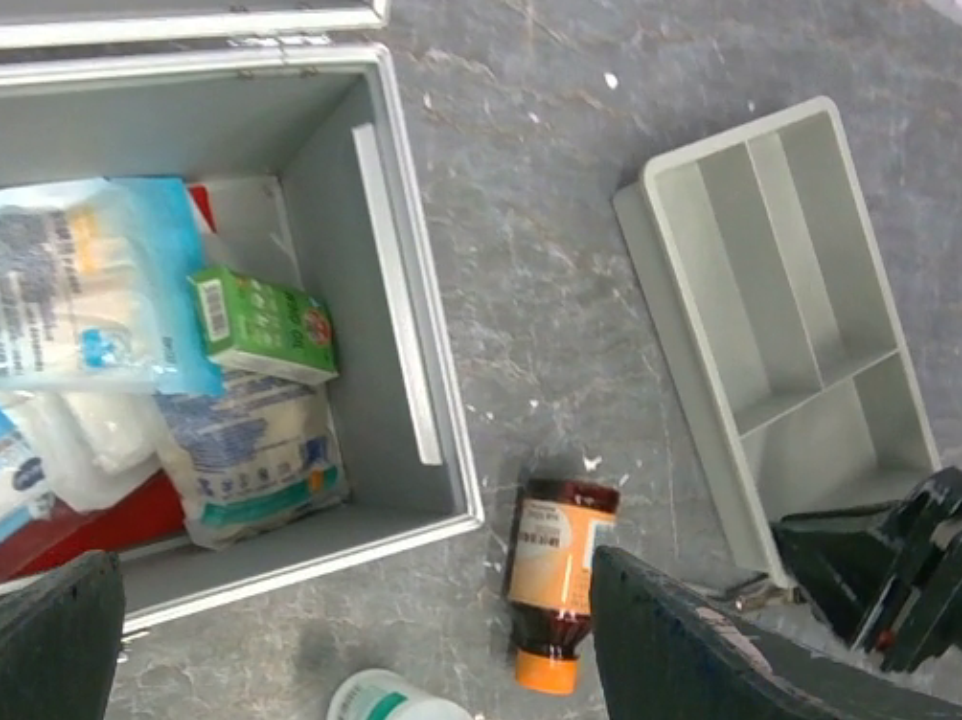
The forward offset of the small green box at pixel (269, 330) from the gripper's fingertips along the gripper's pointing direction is 15.7 centimetres.
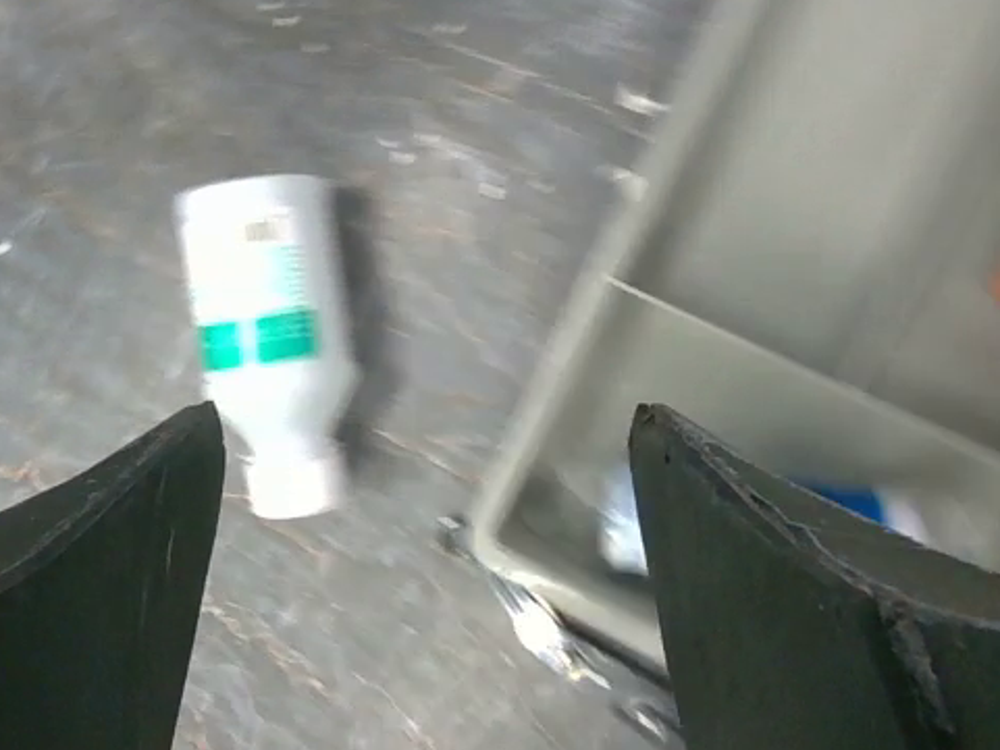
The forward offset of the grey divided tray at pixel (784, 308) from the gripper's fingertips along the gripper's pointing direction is 8.9 centimetres.
